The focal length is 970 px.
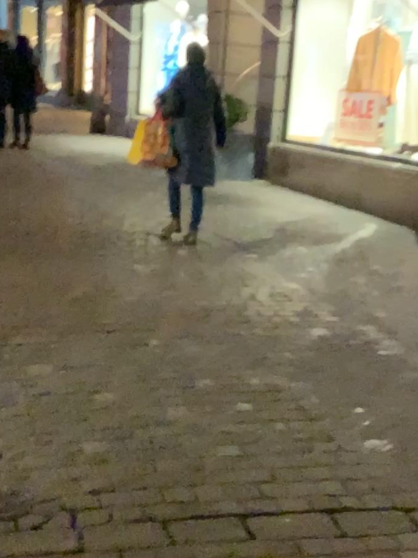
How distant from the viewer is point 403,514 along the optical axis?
119 inches

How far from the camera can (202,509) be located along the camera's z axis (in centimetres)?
297

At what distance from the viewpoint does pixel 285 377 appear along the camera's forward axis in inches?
168

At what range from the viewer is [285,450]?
3473 millimetres

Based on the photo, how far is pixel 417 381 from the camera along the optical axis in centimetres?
435

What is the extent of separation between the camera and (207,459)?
3350 mm

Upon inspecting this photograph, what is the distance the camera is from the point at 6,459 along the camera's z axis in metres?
3.25
